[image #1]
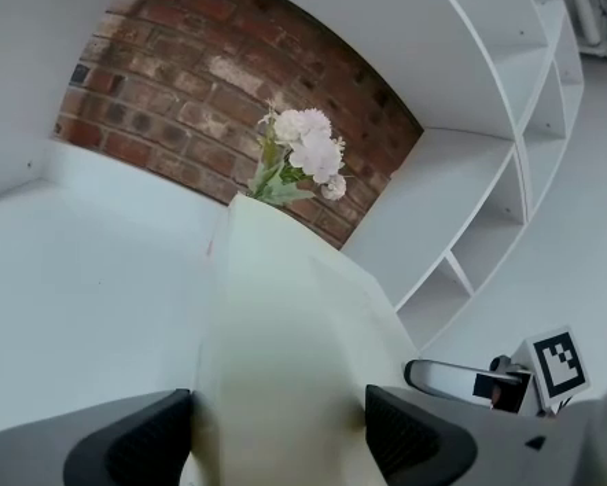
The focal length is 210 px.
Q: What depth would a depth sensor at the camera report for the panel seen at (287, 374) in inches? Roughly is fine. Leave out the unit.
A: 4
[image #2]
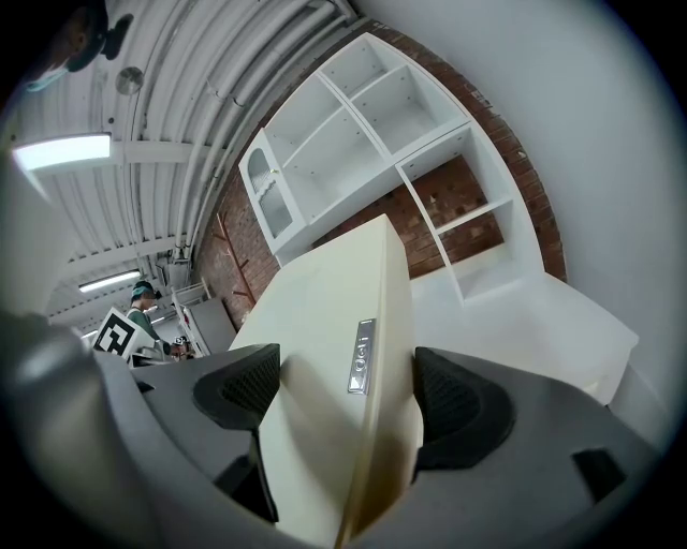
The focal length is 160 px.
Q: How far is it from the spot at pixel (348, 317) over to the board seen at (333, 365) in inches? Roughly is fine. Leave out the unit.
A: 1
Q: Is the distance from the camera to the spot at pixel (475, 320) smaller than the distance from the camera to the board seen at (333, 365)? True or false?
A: False
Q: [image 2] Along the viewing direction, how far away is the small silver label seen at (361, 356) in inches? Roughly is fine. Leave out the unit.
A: 3
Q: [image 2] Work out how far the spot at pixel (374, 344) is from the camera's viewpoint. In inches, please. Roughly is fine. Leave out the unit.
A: 3
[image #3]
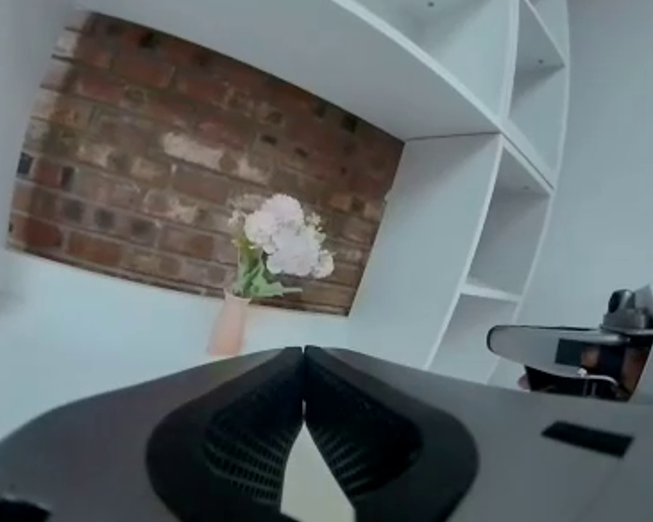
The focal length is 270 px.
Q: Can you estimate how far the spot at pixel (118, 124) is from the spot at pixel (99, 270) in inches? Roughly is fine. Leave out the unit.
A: 11
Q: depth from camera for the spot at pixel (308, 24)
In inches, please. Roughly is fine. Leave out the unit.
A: 9
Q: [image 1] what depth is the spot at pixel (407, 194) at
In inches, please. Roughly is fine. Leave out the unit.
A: 18
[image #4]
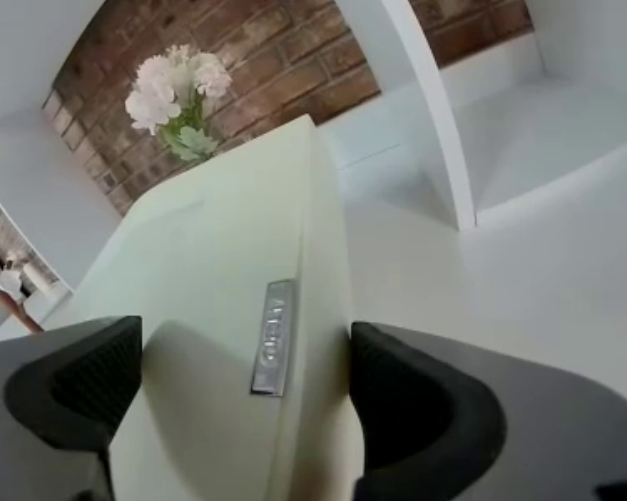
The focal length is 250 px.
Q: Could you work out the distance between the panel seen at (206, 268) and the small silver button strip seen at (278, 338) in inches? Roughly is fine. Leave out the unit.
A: 2
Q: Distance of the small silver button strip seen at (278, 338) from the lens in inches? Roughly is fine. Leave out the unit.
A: 3
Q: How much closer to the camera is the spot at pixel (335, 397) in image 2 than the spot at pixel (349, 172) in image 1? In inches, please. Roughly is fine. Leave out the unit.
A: 20
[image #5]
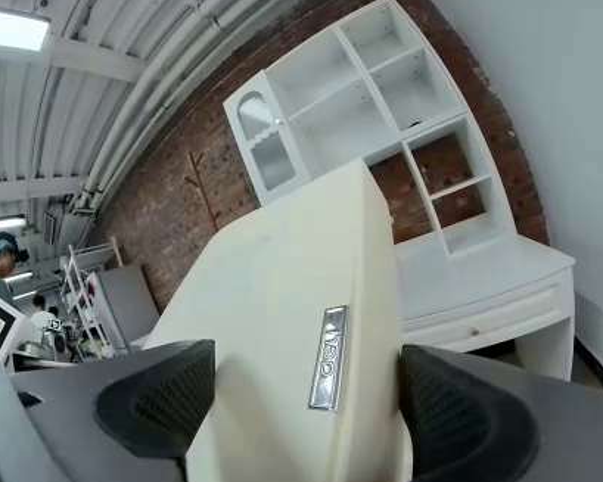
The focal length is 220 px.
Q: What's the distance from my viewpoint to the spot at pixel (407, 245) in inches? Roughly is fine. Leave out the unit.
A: 42
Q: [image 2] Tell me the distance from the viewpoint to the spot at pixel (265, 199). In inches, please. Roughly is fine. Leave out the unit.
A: 30
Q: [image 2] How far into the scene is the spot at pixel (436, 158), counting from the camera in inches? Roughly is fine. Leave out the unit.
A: 19
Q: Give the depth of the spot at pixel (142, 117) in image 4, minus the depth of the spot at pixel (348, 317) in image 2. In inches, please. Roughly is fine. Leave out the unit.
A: 5
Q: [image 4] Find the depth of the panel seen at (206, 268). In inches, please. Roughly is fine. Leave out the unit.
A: 4
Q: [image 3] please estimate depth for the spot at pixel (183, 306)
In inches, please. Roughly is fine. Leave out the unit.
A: 18
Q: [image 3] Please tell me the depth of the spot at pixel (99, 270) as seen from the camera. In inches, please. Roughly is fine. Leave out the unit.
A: 17
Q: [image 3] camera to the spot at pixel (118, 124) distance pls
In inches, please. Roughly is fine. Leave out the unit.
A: 14
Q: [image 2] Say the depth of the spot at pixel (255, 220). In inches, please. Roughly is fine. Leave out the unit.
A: 53
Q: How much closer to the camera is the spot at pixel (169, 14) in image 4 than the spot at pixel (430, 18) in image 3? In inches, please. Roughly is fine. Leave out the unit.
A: 7
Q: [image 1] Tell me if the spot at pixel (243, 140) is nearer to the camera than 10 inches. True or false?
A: False
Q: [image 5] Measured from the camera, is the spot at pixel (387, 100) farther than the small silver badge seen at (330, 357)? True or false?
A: True
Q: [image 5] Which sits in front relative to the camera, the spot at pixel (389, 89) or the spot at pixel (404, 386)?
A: spot at pixel (404, 386)
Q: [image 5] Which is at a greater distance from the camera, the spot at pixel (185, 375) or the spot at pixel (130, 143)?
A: spot at pixel (130, 143)
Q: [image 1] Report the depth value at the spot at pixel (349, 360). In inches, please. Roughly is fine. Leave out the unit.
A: 5
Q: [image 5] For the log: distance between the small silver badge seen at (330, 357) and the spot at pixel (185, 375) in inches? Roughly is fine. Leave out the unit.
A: 2
